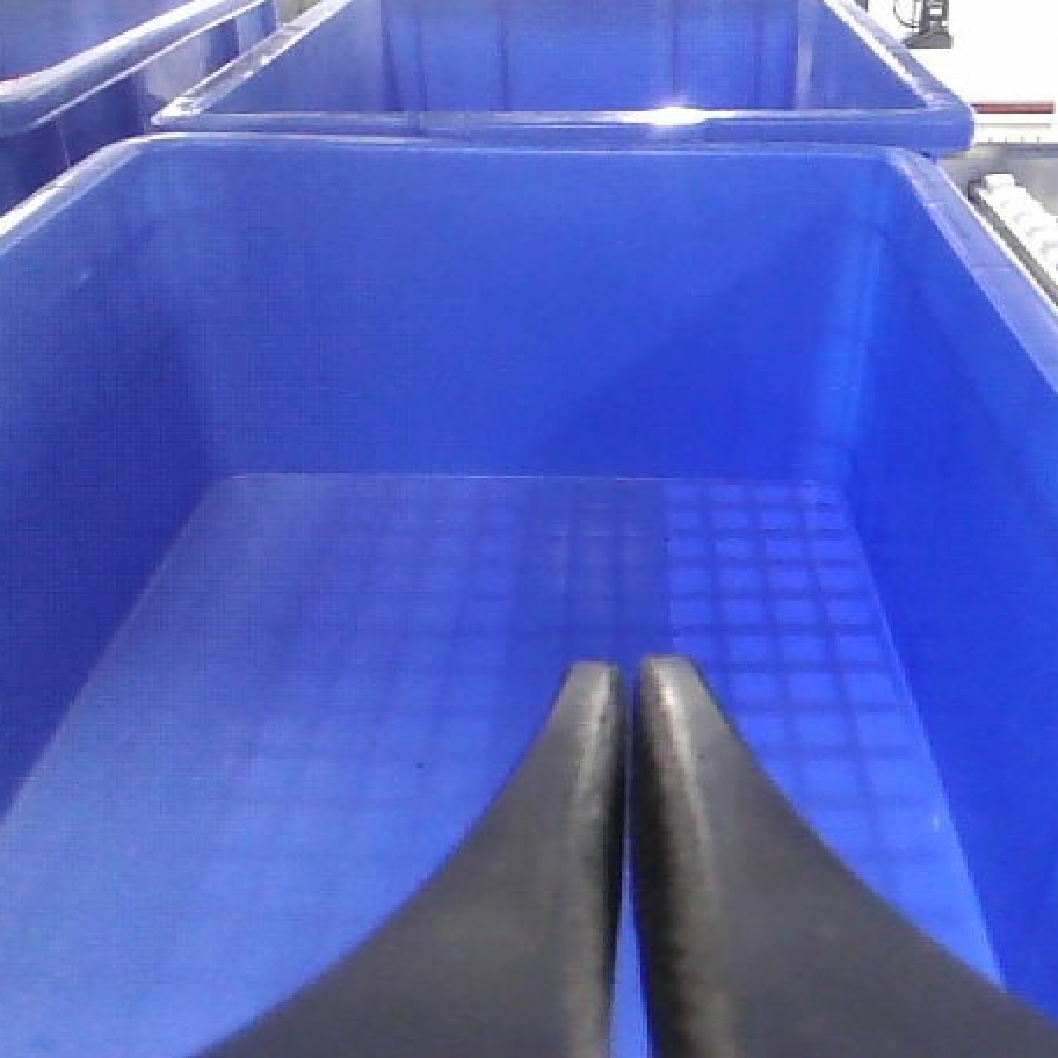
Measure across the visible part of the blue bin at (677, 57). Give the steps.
True size ≈ 36.1 cm
Edges: (255, 49), (916, 63)
Size in pixels = √((916 − 255)² + (63 − 49)²) = 661 px
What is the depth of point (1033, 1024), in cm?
6.0
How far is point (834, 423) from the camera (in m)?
0.518
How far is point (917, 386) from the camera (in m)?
0.408
